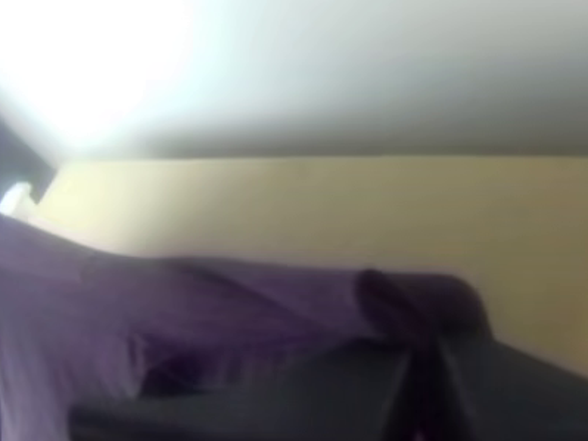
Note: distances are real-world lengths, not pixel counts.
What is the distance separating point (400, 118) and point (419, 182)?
0.582ft

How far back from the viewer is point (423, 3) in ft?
1.12

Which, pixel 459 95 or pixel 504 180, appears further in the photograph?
pixel 459 95

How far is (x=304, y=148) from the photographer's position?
590 mm

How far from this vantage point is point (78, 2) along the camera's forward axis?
566 mm

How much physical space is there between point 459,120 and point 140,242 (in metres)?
0.32

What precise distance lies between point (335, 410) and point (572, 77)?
361 mm

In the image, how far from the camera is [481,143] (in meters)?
0.44

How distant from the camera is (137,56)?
605 millimetres

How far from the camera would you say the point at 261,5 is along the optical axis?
0.42 meters

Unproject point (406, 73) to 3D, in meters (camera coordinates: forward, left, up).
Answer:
(0.414, -0.093, 0.127)

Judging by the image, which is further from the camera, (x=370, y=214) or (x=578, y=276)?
(x=370, y=214)

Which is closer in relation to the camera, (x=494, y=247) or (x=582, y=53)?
(x=494, y=247)

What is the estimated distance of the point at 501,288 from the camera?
0.771 feet

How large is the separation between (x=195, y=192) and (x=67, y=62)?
44.3cm

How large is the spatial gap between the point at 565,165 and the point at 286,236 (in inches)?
7.43

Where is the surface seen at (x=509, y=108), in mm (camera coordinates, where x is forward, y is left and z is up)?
(385, -176, 94)

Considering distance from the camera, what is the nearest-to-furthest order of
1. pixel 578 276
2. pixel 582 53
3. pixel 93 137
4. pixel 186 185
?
pixel 578 276 < pixel 582 53 < pixel 186 185 < pixel 93 137

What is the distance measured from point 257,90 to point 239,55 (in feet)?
0.17

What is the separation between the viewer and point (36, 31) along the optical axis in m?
0.69

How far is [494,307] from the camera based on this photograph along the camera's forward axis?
232 mm

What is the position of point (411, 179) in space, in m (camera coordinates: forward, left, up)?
(0.313, -0.074, 0.026)

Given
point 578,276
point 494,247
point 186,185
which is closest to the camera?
point 578,276
